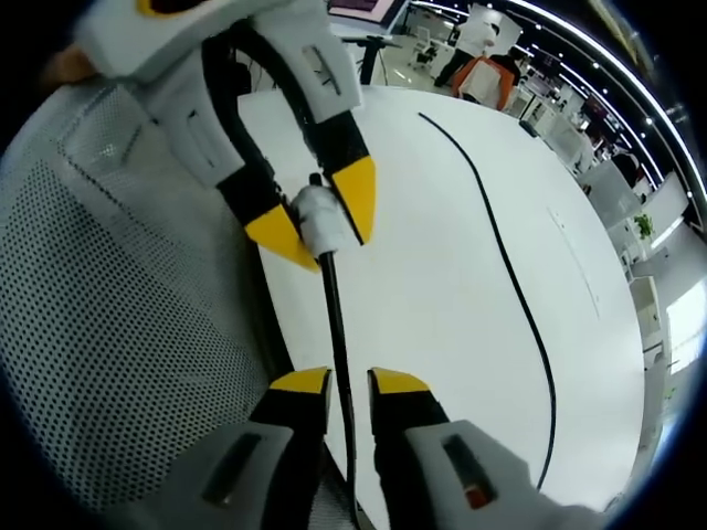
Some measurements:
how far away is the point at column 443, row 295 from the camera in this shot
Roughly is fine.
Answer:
24 cm
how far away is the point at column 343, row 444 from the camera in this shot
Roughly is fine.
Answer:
15 cm
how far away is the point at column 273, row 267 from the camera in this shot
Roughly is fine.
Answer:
21 cm
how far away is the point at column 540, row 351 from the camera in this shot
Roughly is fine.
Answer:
23 cm
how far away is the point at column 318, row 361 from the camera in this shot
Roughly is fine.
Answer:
19 cm
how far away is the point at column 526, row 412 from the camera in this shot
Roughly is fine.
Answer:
19 cm
